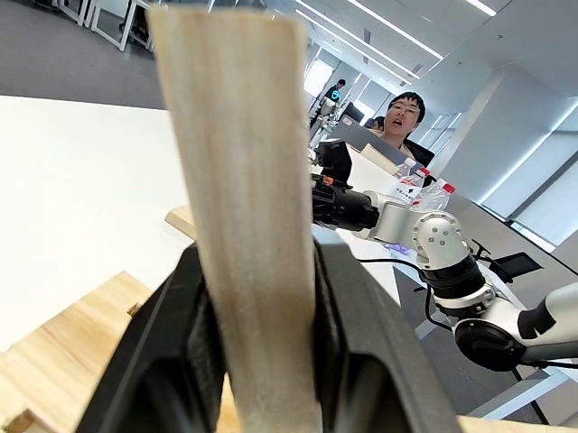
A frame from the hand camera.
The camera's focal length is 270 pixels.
distance from the spot at pixel x=469, y=309 to the leg at x=245, y=207 (centimeters): 39.0
the spot at pixel x=553, y=299/the leg at x=245, y=207 closer to camera: leg at x=245, y=207
3D distance between the spot at pixel x=553, y=299 and the spot at pixel x=102, y=265 (centimeters): 49.1
